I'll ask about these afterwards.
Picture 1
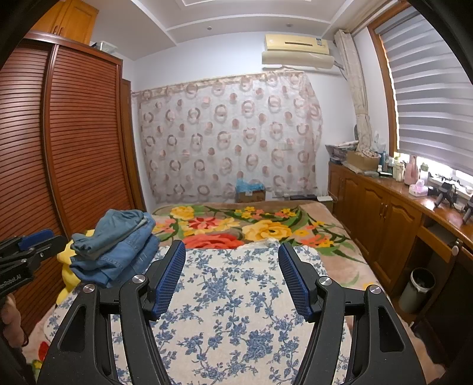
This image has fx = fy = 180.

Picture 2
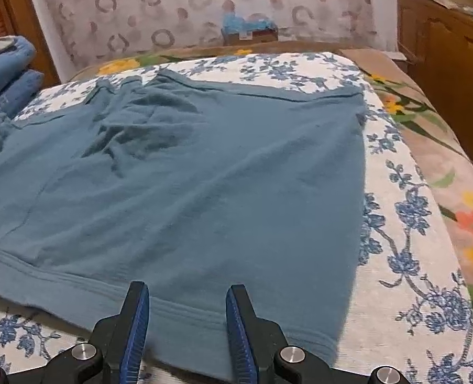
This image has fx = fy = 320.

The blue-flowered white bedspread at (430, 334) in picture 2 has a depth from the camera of 0.12 m.
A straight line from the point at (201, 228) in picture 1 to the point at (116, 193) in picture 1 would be 0.70 m long.
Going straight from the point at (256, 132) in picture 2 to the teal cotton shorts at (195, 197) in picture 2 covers 0.09 m.
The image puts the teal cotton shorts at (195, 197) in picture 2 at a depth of 0.20 m.
